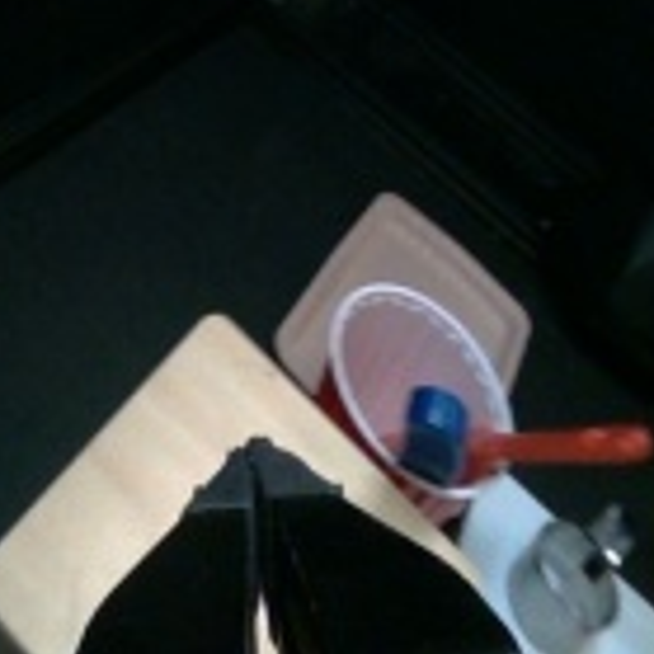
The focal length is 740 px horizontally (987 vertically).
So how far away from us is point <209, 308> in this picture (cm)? 49.6 centimetres
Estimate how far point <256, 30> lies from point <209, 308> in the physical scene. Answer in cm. 31.1 centimetres
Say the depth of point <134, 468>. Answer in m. 0.268 metres
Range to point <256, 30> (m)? 0.727 metres
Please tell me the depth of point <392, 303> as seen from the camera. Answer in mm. 404 millimetres
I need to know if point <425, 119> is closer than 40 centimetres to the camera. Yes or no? No
